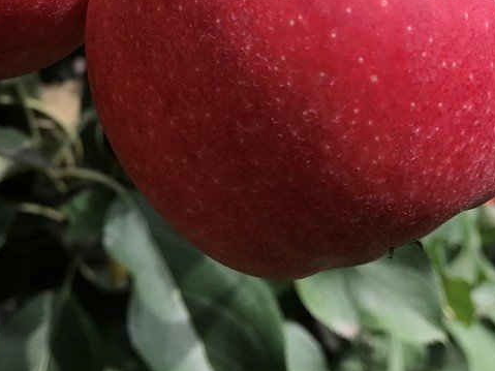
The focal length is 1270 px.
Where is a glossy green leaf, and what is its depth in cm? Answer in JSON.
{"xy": [379, 298], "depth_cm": 37.1}
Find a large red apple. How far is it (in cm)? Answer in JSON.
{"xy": [313, 45], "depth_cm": 21.8}
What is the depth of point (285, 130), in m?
0.219
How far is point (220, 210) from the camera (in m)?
0.230
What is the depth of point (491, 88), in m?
0.228
